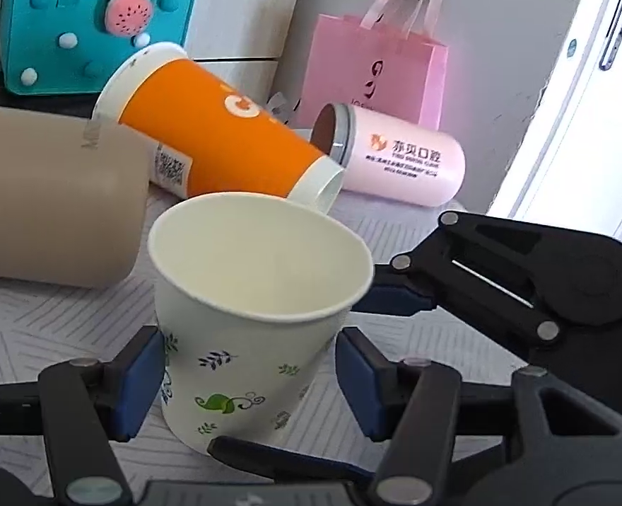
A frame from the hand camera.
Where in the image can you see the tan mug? (20, 194)
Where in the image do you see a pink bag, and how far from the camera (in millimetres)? (370, 67), 1009 millimeters
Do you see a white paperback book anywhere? No
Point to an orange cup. (218, 131)
